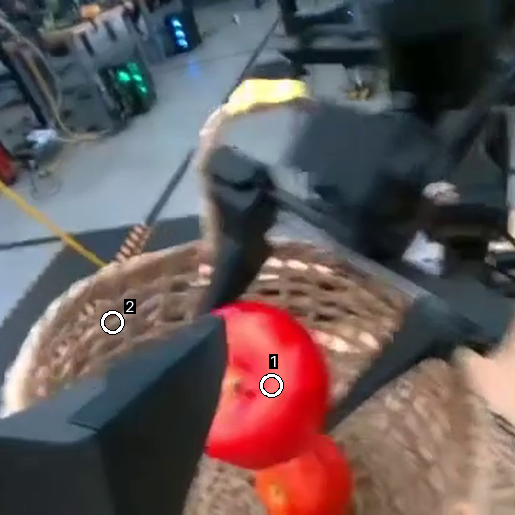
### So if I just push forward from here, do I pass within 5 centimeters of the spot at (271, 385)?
nope

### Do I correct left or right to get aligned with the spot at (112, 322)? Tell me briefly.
Left, judging by the image.

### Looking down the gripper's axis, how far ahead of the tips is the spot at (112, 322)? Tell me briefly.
That'd be 20.1 centimeters.

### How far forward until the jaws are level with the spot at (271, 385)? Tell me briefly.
7.1 centimeters ahead.

